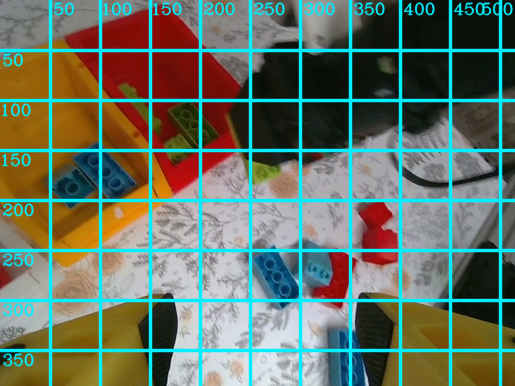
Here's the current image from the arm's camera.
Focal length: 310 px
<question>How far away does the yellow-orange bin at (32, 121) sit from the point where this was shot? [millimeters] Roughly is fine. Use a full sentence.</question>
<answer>Seen from the camera, the yellow-orange bin at (32, 121) lies at a depth of 337 millimetres.</answer>
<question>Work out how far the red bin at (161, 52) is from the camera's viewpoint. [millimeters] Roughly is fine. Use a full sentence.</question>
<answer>The image puts the red bin at (161, 52) at a depth of 386 millimetres.</answer>
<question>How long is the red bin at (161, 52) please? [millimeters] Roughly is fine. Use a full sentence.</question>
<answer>In the real world, the longest dimension of the red bin at (161, 52) is about 182 millimetres.</answer>
